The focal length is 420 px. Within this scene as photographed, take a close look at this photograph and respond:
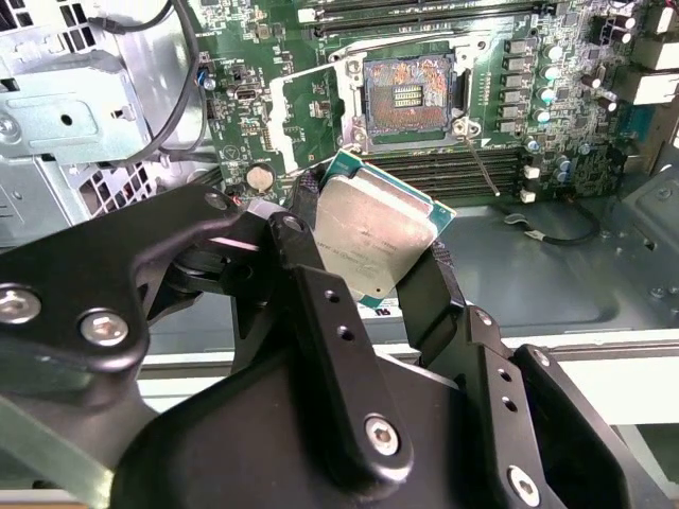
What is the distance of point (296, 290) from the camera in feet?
0.292

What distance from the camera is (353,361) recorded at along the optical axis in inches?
2.95

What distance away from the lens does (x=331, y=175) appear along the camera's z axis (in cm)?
14.6

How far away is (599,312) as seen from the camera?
0.239 metres

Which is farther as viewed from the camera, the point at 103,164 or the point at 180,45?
the point at 180,45

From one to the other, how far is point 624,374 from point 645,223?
9.8 cm

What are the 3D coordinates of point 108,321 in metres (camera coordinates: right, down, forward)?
(-0.036, 0.011, 0.065)

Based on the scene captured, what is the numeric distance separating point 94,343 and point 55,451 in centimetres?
1.5

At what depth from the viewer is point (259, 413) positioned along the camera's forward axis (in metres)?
0.066

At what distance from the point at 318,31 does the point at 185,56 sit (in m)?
0.101

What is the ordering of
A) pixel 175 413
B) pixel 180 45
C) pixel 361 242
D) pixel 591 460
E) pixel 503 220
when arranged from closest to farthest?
pixel 175 413, pixel 591 460, pixel 361 242, pixel 180 45, pixel 503 220

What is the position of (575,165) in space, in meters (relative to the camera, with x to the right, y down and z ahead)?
(0.179, -0.064, 0.314)

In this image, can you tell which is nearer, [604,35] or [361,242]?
[361,242]

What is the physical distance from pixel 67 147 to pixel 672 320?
343 millimetres

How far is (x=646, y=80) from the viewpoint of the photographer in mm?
251

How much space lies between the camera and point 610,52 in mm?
268

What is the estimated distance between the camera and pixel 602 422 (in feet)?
0.319
